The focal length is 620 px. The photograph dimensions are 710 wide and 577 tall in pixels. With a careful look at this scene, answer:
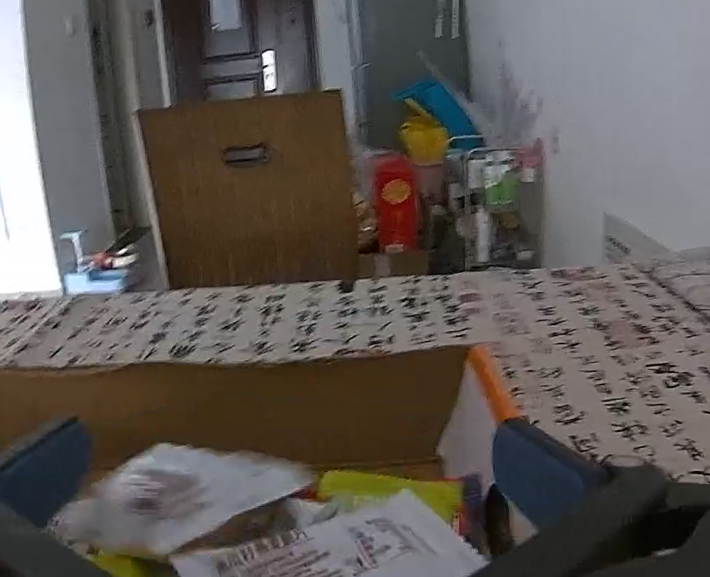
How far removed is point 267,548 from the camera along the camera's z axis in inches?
6.26

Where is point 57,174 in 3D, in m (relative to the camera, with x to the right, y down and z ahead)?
(-1.400, -0.540, 2.667)

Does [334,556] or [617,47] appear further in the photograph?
[617,47]

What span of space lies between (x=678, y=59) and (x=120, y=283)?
2.407 metres

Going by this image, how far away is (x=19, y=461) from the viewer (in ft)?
0.313

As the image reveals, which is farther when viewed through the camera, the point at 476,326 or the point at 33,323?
the point at 33,323

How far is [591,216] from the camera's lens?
5.079 feet

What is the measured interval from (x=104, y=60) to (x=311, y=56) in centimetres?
161.2

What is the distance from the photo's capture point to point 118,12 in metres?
3.541

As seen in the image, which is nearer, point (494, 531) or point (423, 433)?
point (494, 531)

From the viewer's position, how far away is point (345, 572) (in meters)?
0.153

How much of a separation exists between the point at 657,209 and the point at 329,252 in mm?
690

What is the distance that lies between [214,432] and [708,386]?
32.0cm

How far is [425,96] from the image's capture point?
2576mm

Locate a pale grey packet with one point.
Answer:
(183, 496)

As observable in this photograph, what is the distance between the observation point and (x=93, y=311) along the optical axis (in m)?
0.572

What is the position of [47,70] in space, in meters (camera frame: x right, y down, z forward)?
(-1.420, -1.027, 2.528)

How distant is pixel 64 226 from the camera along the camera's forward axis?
2.740m
